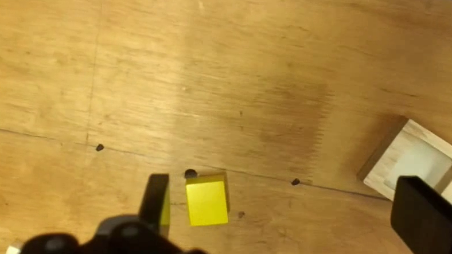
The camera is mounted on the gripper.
The span of the yellow block at (206, 204) from edge to edge is 0.027 m.
The range from the camera to the yellow block at (206, 204) is 0.296 m.
